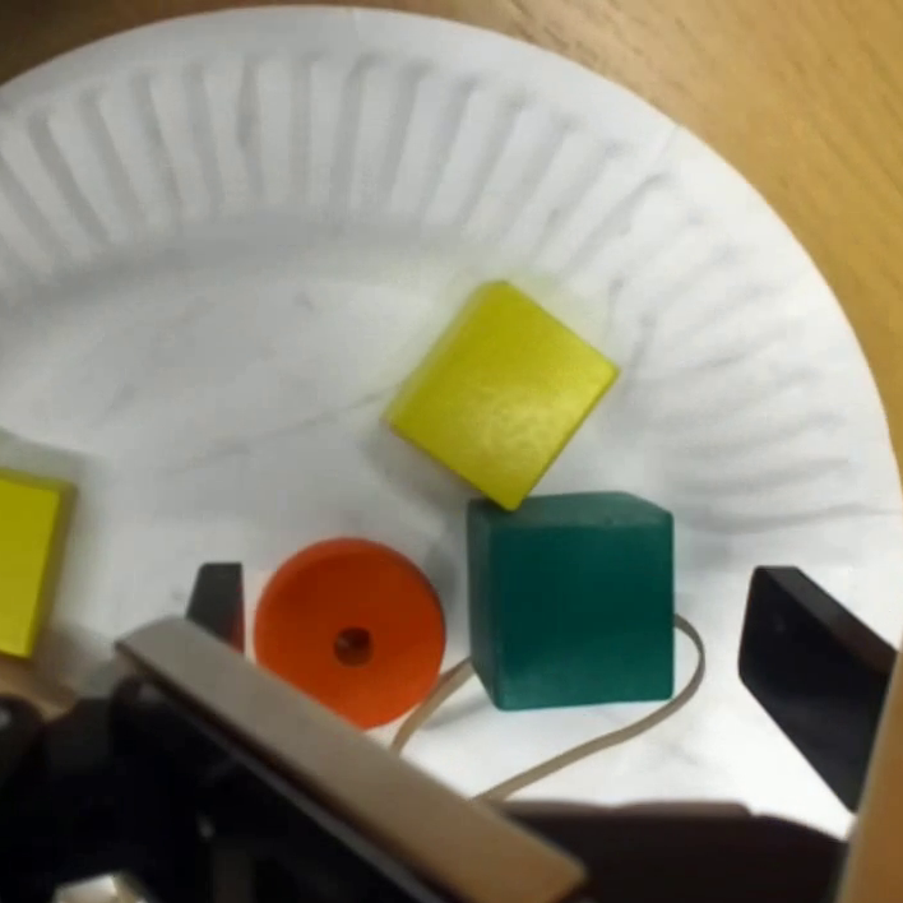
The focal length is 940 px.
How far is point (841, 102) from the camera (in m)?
0.179
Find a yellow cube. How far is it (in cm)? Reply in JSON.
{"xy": [506, 384], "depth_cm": 16.2}
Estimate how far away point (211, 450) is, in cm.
17.9
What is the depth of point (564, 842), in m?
0.084
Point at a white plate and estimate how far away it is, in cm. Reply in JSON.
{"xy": [144, 276], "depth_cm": 16.8}
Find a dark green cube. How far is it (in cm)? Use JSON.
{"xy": [569, 556], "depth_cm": 16.0}
